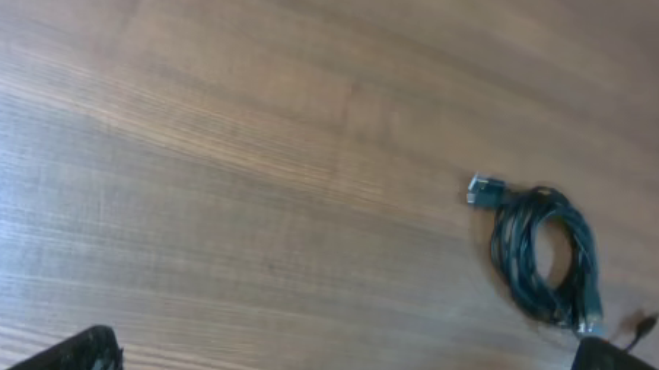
Which is at less depth: the spot at pixel 455,308 or the spot at pixel 567,137?
spot at pixel 455,308

How distant is the spot at pixel 567,137 from the spot at pixel 557,120? I need it in inches.
0.8

Find the distance between the spot at pixel 369,146 and the camera. I need it in inches.
14.3

Compare the spot at pixel 543,169 with the spot at pixel 54,178: which one is closer to the camera?
spot at pixel 54,178

Depth reading at the spot at pixel 557,120? I need it in inches.
17.4

